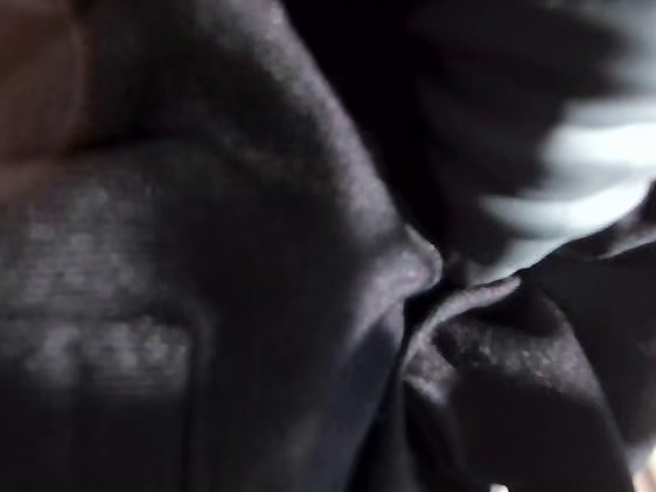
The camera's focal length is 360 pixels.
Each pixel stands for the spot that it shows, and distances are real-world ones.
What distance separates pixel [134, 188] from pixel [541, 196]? about 6.8cm
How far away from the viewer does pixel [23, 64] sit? about 7.2cm
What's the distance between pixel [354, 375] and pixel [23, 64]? about 8.4cm
